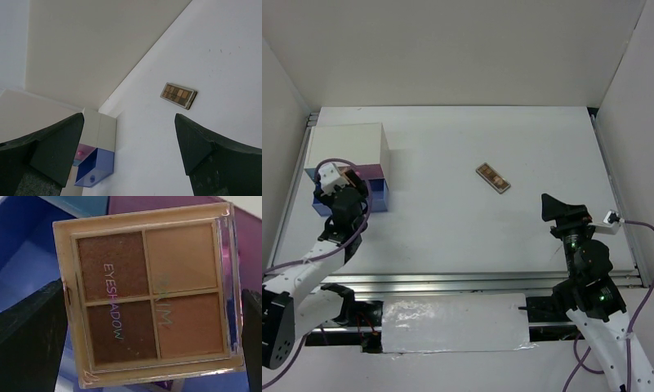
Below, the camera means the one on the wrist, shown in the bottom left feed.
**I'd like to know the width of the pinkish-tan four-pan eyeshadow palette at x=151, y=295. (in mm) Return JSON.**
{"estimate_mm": 67}

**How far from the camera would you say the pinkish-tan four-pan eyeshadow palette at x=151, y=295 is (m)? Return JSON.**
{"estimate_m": 0.142}

